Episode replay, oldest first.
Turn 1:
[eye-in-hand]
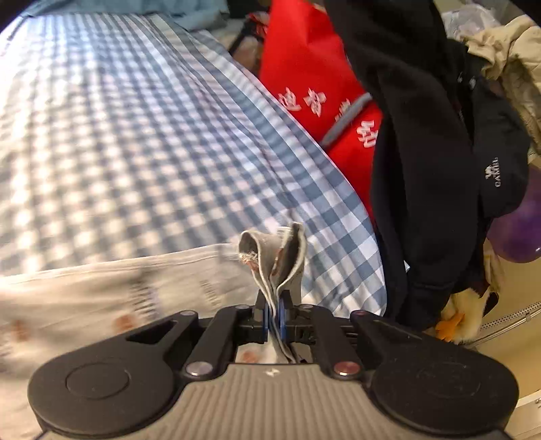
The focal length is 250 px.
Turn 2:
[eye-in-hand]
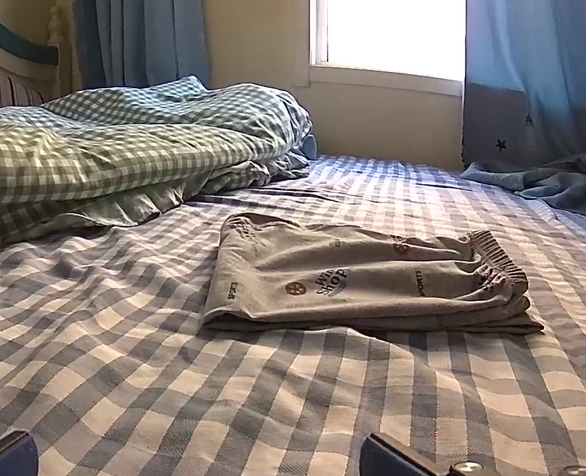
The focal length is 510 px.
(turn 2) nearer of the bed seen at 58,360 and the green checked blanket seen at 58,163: The bed
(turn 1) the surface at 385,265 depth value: 399 mm
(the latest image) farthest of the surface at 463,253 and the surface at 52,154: The surface at 52,154
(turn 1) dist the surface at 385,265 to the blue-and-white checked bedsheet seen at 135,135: 433 mm
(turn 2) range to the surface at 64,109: 1102 mm
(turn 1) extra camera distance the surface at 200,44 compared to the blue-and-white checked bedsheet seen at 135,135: 233 mm
